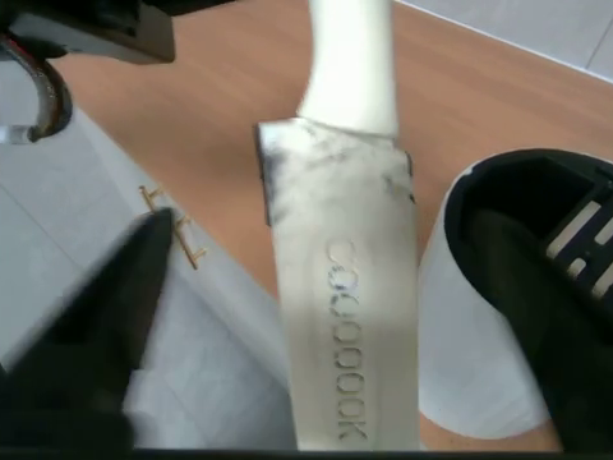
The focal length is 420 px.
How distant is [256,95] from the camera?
2.305 feet

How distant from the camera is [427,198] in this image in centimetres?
52.4

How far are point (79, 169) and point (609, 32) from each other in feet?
3.393

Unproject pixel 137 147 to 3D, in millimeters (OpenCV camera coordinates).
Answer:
(-265, -129, 640)

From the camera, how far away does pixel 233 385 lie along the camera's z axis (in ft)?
3.969

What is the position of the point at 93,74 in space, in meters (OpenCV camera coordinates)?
(-0.416, -0.304, 0.795)

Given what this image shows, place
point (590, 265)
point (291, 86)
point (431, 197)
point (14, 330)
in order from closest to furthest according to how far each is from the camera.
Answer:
point (590, 265), point (431, 197), point (291, 86), point (14, 330)

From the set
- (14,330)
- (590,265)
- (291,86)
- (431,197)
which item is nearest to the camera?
(590,265)

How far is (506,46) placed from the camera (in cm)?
73.3

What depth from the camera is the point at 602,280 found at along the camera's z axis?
23.1 centimetres

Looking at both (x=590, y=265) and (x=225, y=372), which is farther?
(x=225, y=372)

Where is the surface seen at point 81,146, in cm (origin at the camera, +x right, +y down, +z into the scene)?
(-51.3, -19.0, 92.6)

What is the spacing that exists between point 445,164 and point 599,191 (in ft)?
1.013

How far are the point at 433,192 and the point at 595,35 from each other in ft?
1.163

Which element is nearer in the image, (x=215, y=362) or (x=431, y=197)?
(x=431, y=197)

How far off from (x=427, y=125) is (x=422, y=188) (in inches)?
5.31

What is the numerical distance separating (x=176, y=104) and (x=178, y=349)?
853 millimetres

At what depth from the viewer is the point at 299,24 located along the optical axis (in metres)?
0.837

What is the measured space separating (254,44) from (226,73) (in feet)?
0.358

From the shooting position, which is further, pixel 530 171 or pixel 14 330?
pixel 14 330

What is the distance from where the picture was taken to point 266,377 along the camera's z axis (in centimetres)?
121.2

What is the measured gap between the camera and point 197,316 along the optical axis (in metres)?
1.359

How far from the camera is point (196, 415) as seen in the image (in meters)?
1.167
